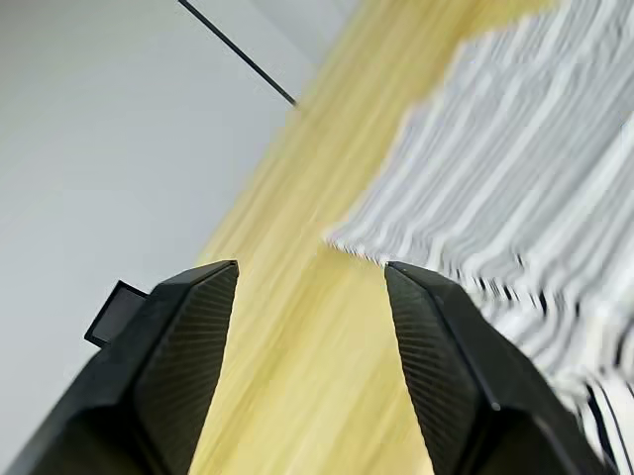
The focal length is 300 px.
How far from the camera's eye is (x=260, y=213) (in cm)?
65.4

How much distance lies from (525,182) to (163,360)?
9.13 inches

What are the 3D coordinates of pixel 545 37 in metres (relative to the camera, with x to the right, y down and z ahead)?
(0.196, -0.189, 0.256)

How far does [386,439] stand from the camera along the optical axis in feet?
0.62

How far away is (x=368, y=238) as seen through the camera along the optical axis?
30.6cm

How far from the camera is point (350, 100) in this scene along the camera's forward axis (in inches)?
22.58

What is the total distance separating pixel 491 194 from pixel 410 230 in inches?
2.64

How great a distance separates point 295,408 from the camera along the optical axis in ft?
0.87

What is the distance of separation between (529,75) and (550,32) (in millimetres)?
52

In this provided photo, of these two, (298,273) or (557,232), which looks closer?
(557,232)

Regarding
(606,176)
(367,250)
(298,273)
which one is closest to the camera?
(606,176)

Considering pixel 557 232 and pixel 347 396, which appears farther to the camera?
pixel 347 396

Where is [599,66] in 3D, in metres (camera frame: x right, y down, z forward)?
(0.193, -0.130, 0.202)

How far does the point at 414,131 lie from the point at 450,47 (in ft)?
0.46

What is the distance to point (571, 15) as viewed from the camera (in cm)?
24.8

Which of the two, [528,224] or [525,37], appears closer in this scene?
[528,224]

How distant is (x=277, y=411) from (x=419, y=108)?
0.37 meters

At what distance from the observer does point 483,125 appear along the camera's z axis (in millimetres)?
259

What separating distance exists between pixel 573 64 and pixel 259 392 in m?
0.40

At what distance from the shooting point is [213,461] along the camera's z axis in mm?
319

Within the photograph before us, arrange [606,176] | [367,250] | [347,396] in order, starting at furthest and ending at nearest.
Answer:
[367,250] → [347,396] → [606,176]

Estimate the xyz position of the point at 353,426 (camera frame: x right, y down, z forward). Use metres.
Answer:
(0.024, 0.120, 0.212)

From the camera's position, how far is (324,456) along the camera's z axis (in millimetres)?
217
